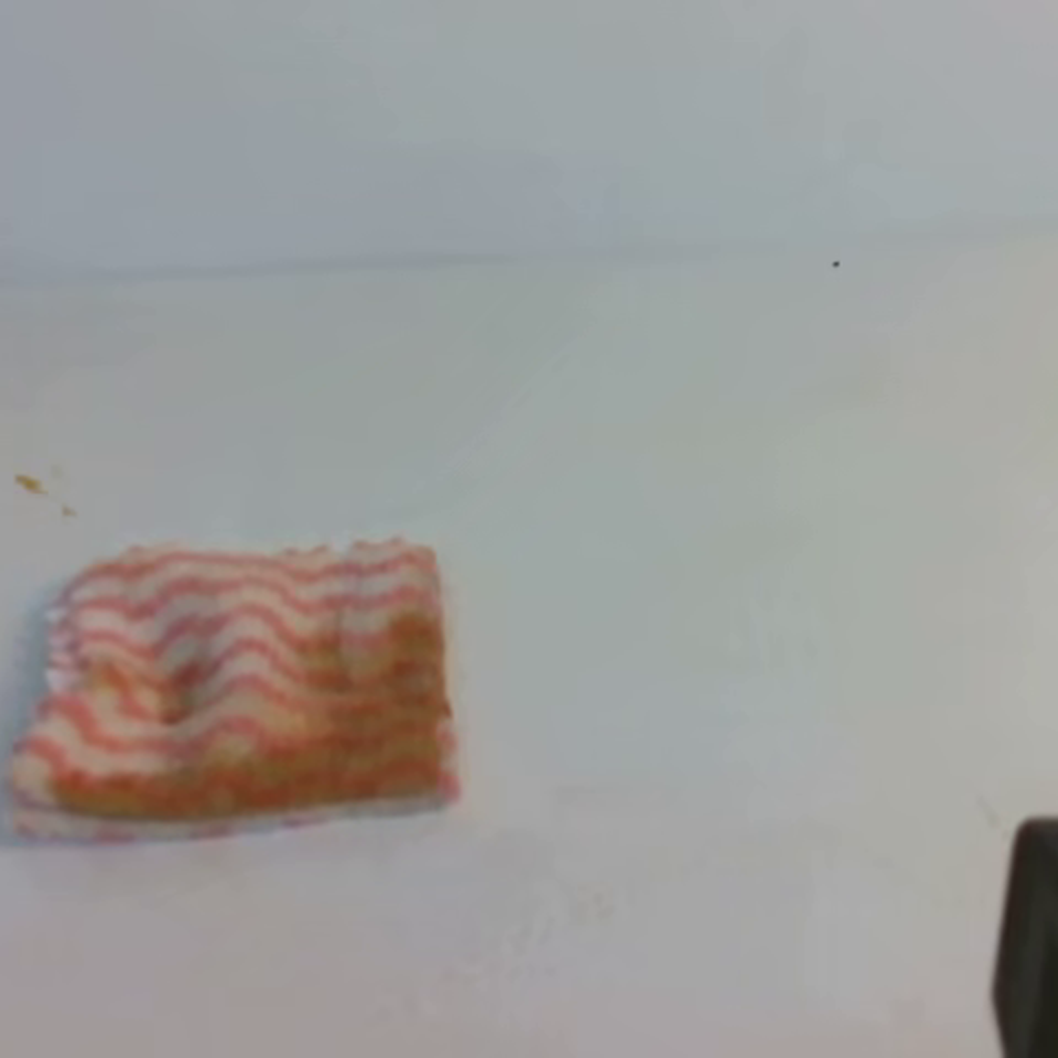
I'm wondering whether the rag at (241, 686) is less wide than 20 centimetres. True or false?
True
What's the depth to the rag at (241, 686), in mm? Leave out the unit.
350
